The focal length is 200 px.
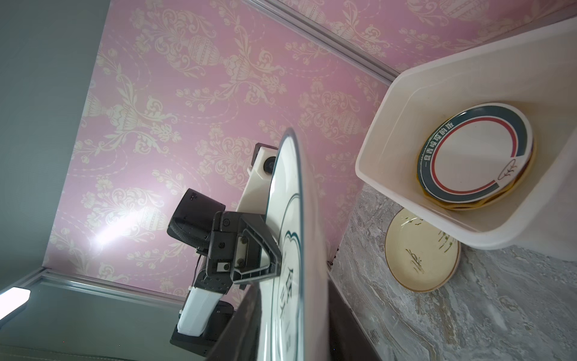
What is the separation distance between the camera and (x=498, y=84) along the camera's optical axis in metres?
0.32

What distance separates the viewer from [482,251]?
0.35m

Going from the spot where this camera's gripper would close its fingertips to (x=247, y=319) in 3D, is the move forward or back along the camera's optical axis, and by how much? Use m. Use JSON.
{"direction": "back", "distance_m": 0.024}

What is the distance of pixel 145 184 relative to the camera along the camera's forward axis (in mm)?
682

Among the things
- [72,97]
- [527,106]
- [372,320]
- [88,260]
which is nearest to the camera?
[527,106]

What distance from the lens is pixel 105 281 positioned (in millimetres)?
704

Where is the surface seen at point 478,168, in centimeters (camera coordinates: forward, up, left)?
(36.1, 1.2, -33.6)

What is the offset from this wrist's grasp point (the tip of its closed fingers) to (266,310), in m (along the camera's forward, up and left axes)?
(0.087, -0.062, 0.020)

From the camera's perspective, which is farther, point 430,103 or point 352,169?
point 352,169

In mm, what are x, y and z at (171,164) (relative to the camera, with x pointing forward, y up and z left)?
(687, 37, 402)

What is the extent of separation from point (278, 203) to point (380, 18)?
2.065 ft

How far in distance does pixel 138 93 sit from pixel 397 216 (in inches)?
32.77

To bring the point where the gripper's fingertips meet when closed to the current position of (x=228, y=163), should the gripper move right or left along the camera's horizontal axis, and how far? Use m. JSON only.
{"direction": "left", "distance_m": 0.217}

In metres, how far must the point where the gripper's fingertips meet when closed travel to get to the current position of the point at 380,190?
0.33

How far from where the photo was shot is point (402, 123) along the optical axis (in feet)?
1.56

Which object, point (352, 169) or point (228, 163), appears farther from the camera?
point (352, 169)

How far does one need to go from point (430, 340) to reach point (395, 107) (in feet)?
1.47

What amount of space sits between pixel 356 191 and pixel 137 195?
0.80 metres

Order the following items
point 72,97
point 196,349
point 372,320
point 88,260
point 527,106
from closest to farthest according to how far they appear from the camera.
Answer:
point 527,106 → point 196,349 → point 372,320 → point 72,97 → point 88,260

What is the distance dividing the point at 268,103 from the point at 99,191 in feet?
2.04

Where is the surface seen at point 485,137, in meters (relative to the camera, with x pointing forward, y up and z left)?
(0.366, 0.066, -0.354)

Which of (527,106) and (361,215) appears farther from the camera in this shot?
(361,215)

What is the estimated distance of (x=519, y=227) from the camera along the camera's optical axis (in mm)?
185

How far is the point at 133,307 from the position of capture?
734mm

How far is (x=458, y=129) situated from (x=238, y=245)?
0.47 m

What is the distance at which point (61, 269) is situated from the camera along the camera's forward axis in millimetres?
675

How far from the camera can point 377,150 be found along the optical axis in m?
0.48
